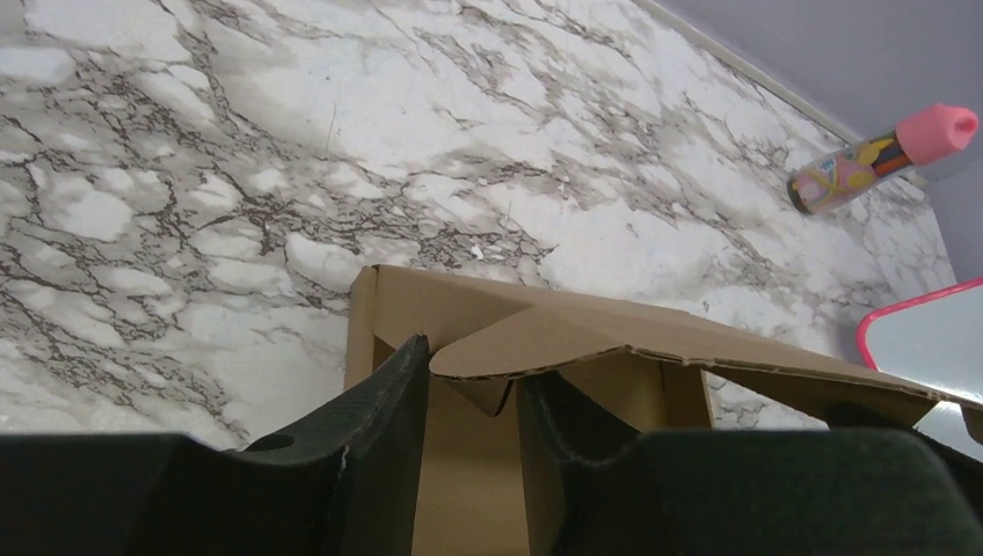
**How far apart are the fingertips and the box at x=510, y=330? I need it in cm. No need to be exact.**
~3 centimetres

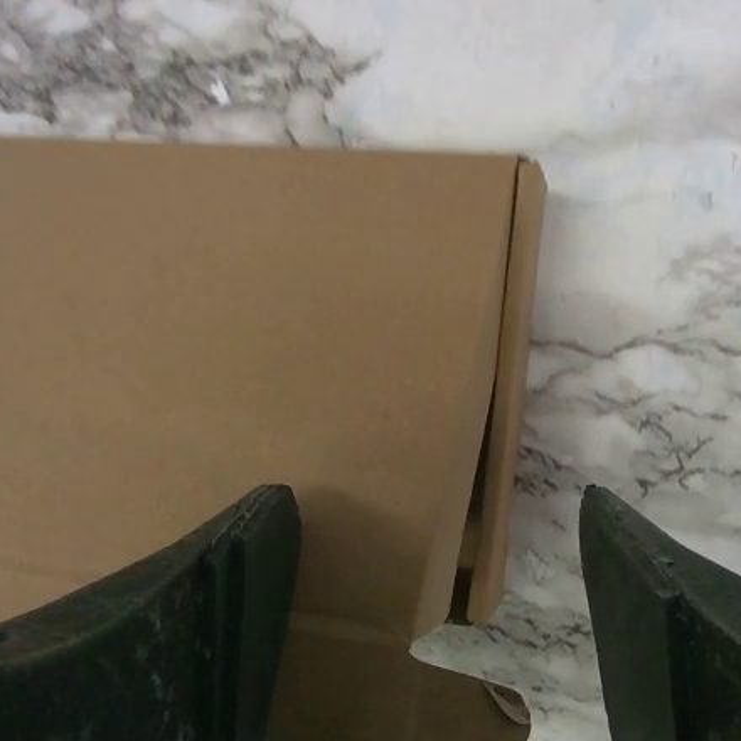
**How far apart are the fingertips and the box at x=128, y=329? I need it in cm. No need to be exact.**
~10 centimetres

